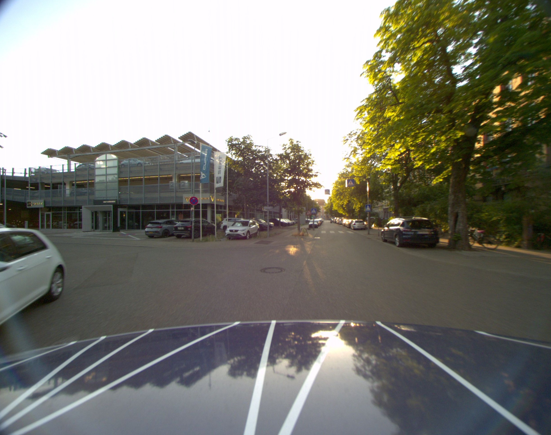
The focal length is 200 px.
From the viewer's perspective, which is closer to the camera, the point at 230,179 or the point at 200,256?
the point at 200,256

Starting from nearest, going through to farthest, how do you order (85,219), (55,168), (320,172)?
(320,172) → (85,219) → (55,168)

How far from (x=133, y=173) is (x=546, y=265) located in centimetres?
3284

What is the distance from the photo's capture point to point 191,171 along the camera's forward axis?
21.6 metres

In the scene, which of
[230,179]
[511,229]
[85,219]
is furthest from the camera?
[85,219]

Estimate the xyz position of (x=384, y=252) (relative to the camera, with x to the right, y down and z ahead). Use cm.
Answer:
(540, 175, 1011)

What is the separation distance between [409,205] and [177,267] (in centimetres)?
2485

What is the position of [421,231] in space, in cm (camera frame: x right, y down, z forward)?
(752, 70, 1052)

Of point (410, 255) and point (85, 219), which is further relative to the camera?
point (85, 219)

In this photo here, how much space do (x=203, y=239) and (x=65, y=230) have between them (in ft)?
81.4

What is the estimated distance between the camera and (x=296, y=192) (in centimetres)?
1799

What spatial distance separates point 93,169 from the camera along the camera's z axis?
24.8 m

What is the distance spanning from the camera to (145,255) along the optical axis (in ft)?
32.3

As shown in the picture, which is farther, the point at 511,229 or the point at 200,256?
the point at 511,229

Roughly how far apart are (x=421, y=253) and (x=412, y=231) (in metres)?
1.31

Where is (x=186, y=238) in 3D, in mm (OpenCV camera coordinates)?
(-7454, 1778, 17031)

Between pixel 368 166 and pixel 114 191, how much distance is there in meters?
28.2

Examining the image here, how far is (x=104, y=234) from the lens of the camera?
21692mm

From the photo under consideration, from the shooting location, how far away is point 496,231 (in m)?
11.5

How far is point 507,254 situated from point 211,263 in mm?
12689

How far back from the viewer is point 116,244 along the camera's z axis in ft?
46.7

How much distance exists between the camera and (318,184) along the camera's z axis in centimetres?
1765

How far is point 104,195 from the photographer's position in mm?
24280
